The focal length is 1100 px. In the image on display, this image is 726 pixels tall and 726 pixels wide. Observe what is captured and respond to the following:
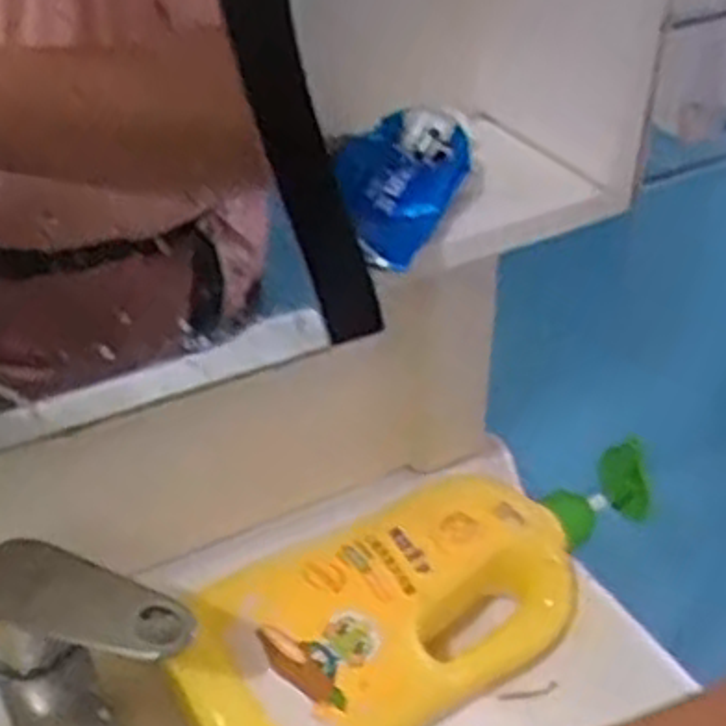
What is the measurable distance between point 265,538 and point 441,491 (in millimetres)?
100

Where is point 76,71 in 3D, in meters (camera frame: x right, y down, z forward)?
(-0.127, -0.129, 0.498)

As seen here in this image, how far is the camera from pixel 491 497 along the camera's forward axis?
1.987 feet

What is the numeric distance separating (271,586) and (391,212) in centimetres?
22.1

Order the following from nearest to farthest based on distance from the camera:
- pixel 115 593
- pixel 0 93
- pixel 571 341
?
pixel 115 593
pixel 0 93
pixel 571 341

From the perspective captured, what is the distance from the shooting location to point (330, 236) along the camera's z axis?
384 millimetres

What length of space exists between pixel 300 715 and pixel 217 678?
45mm

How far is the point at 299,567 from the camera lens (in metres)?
0.572

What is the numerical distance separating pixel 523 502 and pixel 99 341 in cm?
49.5

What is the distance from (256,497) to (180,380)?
0.127 meters

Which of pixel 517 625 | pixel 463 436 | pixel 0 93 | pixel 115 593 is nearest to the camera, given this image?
pixel 115 593

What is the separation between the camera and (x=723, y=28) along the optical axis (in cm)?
65.4

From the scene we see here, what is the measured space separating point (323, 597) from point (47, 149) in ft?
0.842

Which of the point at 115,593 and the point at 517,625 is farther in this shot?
the point at 517,625

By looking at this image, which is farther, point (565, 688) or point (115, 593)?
point (565, 688)

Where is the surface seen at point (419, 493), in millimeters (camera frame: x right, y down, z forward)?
(31, 72, 605)

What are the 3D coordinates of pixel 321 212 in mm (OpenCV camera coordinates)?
(-14, -51, 377)

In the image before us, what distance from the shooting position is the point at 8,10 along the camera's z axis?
0.693 metres

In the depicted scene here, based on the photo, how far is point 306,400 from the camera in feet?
2.106

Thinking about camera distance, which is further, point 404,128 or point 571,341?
point 571,341

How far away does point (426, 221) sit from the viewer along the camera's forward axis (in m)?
0.442

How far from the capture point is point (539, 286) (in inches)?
30.90

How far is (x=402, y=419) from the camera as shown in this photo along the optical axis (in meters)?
0.641
